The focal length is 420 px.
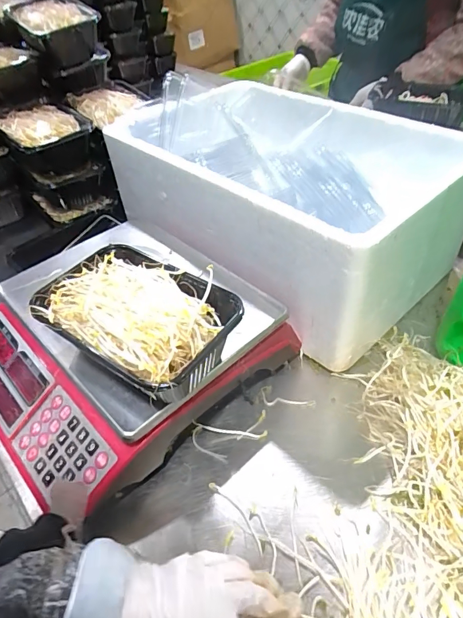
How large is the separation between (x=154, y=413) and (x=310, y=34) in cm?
116.8

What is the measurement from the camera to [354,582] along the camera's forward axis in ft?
1.156

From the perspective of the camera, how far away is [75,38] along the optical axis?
2.571ft

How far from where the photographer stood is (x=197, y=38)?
225.0 centimetres

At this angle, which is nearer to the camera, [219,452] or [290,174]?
[219,452]

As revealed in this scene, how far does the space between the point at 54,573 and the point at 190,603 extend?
3.81 inches

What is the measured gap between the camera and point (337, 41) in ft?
3.576

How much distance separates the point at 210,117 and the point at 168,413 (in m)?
0.544

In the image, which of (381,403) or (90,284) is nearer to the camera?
(90,284)

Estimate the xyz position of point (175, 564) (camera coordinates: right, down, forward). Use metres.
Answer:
(-0.044, 0.200, 0.324)

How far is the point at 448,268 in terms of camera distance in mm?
622

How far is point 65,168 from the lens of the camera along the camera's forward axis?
0.743 m

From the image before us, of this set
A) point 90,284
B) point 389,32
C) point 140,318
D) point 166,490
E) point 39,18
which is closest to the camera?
point 140,318

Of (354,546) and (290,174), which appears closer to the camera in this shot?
(354,546)

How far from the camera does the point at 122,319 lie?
14.01 inches

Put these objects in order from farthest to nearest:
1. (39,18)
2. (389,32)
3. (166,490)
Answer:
(389,32) → (39,18) → (166,490)

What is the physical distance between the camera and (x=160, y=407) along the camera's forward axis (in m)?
0.384

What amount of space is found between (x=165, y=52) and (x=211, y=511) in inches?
63.17

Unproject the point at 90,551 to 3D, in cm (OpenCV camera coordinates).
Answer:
(-10.4, 17.8, 30.6)

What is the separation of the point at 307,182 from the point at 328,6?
2.721 ft

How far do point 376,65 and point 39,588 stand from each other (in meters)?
1.170

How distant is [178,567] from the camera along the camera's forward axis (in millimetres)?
321

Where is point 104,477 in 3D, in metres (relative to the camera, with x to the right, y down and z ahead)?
(-0.116, 0.154, 0.381)
